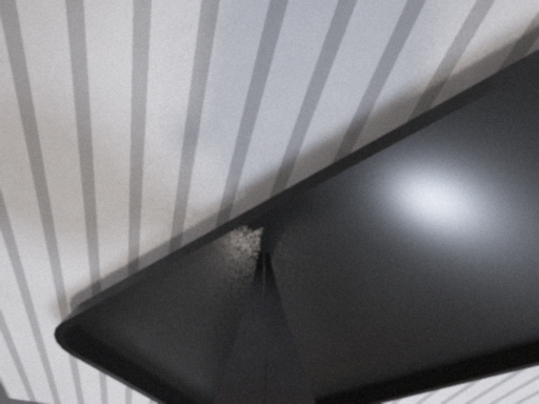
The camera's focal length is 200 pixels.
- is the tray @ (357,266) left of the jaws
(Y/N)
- N
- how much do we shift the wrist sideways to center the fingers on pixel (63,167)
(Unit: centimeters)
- left 7.5 centimeters
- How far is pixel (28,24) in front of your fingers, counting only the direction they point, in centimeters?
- about 1.2 centimeters
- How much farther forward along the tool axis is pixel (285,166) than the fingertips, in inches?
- about 0.3 inches
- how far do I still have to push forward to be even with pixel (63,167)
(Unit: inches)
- about 0.4 inches
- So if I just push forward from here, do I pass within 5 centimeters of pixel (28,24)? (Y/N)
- N
